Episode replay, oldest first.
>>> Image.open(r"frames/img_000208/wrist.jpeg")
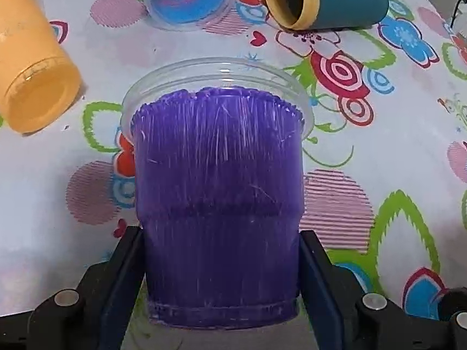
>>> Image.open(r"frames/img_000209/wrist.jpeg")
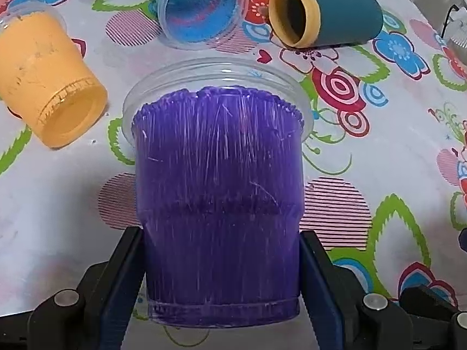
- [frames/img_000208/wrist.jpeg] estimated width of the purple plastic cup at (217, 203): 2.2 inches
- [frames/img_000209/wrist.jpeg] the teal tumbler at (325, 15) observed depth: 10.4 inches
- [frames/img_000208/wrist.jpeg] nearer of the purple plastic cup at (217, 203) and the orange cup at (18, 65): the purple plastic cup
